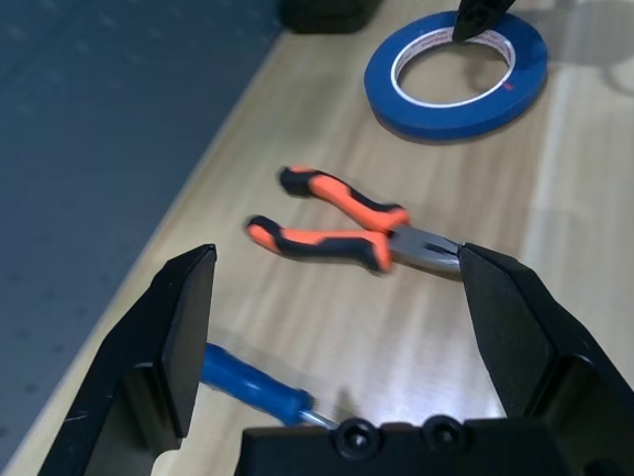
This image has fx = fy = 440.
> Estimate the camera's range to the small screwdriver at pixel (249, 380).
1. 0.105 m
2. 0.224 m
2
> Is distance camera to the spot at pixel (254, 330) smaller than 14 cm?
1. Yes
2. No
2
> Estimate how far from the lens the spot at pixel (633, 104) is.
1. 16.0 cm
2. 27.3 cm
2
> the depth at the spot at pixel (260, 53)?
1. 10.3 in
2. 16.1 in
2
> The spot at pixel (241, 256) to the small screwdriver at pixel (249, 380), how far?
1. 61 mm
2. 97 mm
2
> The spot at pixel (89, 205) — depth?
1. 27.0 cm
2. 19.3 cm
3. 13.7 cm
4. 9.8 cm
1
